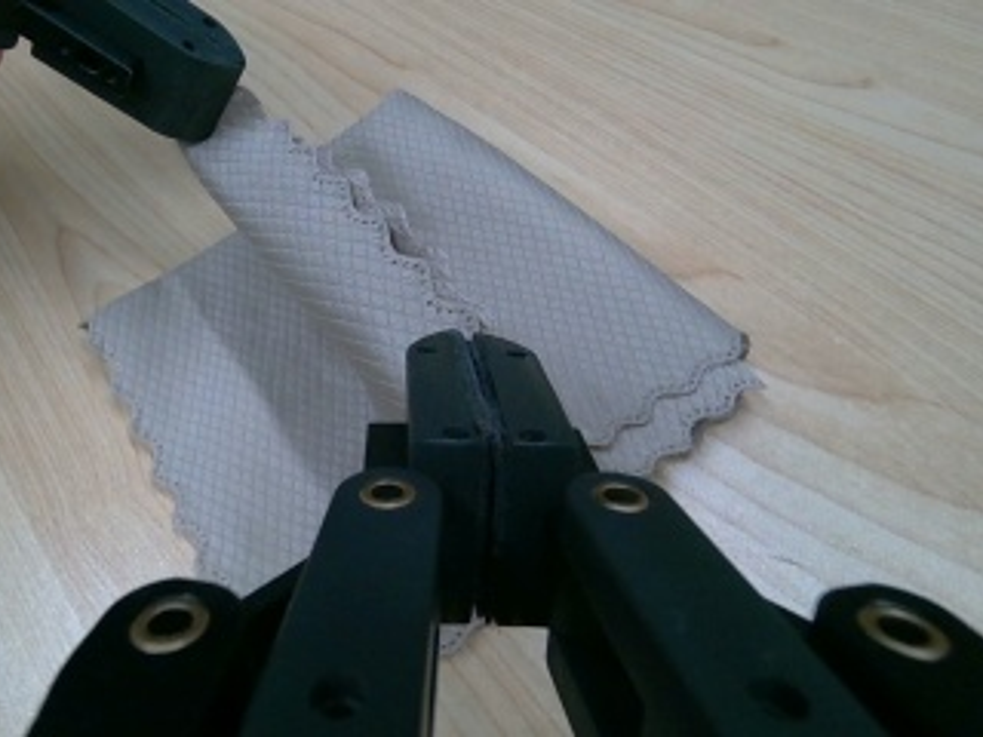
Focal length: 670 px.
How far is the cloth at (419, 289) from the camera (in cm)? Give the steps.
True size ~ 13.4 cm
Opposite edges: (114, 382), (609, 233)
Apparent size = sqrt((609 - 114)**2 + (382 - 233)**2) = 517 px
Depth = focal length * true size / apparent size = 670 * 13.4 / 517 = 17.4 cm
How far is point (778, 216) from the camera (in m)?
0.19
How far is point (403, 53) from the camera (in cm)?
24.4
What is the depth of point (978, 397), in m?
0.15
